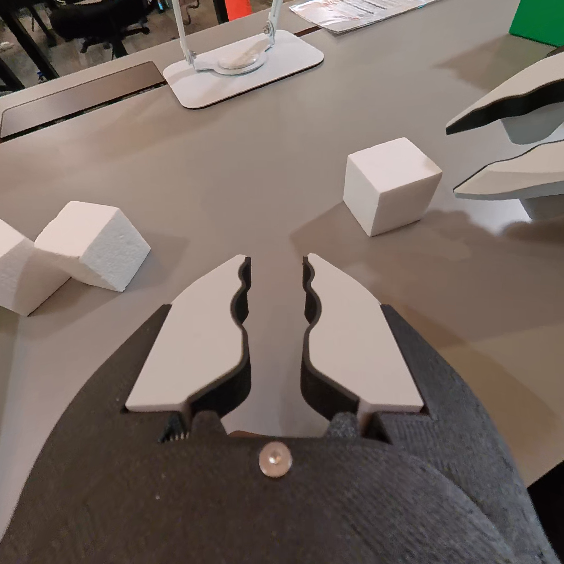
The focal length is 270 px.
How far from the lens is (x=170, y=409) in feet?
0.206

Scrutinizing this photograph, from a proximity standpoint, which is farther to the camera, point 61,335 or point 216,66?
point 216,66

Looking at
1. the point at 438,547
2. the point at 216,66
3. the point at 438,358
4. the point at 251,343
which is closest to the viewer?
the point at 438,547

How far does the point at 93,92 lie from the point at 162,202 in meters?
0.327

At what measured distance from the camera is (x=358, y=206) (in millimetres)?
222

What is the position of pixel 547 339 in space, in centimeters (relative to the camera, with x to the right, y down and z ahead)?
(16.6, 3.6, 17.0)

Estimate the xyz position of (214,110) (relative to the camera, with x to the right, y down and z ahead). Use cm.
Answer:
(-9.2, -23.1, 35.6)

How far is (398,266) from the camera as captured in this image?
8.19 inches

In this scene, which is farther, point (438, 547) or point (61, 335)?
point (61, 335)

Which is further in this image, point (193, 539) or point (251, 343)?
point (251, 343)

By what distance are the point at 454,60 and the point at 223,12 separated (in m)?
1.857

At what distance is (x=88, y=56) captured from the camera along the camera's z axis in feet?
8.168

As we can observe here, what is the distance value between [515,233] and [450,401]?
0.704 feet

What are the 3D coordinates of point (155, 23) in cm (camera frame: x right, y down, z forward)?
(-132.5, -270.3, 273.9)

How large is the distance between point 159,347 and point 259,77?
0.438 meters

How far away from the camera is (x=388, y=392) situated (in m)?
0.066

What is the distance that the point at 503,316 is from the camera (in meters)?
0.180

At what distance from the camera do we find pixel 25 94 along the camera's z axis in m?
0.455

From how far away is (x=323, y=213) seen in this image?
0.244 meters

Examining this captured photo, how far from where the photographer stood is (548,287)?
0.186 meters

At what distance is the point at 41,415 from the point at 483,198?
321 mm

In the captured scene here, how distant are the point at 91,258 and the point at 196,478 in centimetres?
19.4

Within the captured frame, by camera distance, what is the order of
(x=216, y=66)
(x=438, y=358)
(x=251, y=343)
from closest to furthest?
(x=438, y=358) → (x=251, y=343) → (x=216, y=66)
